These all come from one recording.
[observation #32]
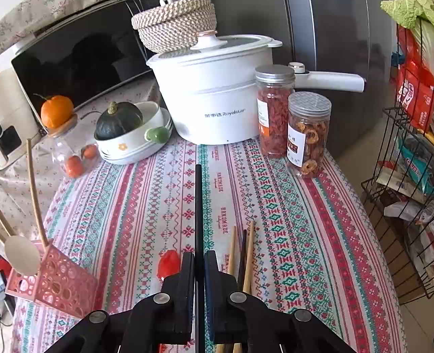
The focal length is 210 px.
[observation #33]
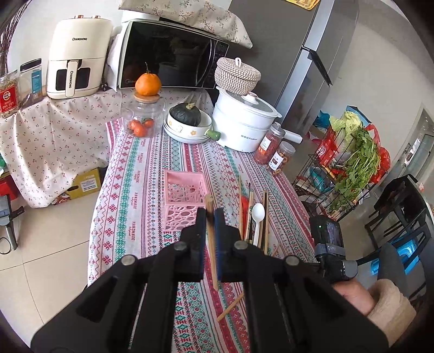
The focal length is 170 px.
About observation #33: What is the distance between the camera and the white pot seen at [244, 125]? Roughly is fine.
51 cm.
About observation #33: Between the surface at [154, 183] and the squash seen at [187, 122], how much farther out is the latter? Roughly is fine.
11 cm.
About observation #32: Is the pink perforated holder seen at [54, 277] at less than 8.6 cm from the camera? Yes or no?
No.
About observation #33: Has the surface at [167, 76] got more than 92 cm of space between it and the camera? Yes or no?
No.
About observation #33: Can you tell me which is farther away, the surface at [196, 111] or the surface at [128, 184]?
The surface at [196, 111].
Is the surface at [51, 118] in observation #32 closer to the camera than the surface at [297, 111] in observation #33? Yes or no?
Yes.
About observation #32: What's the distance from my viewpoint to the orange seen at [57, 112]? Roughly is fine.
33 cm.
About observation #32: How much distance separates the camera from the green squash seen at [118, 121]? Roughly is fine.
35 cm.
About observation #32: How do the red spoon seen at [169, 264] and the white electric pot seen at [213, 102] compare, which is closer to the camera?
The red spoon.
